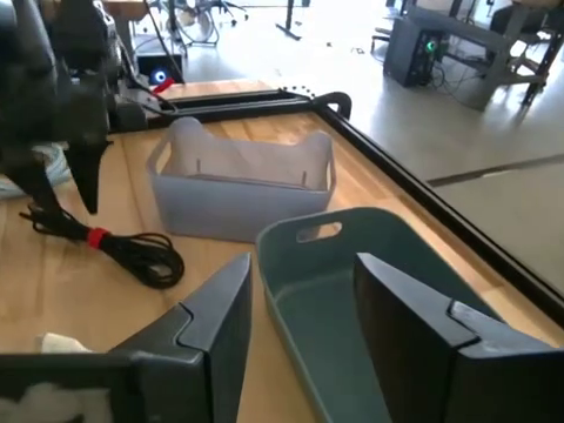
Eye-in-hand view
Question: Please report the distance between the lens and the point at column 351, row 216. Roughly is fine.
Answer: 363 millimeters

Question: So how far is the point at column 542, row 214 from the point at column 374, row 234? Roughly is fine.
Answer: 2204 millimeters

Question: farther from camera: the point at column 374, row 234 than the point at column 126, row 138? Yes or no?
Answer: No

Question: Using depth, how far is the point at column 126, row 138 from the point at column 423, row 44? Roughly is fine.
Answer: 3418 millimeters

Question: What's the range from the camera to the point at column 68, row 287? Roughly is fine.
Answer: 354 millimeters

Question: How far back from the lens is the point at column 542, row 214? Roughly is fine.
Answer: 2114 millimeters

